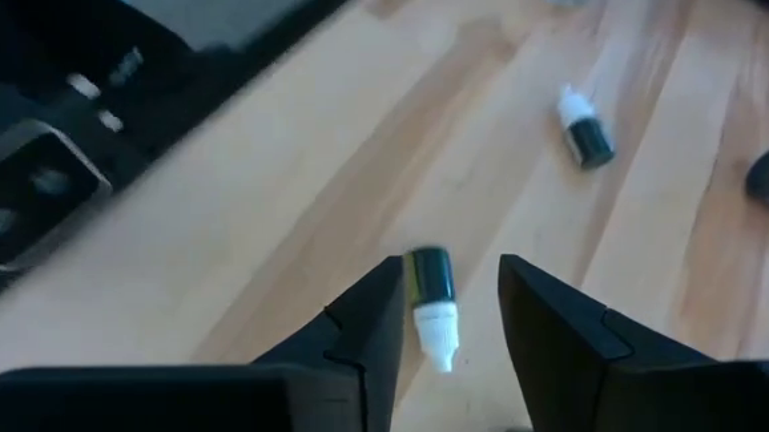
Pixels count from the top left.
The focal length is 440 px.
The depth at the small white-cap bottle seen at (429, 278) is 0.170 m.
Measured sideways from the fingers, the position of the small white-cap bottle seen at (429, 278) is 0.007 m left.
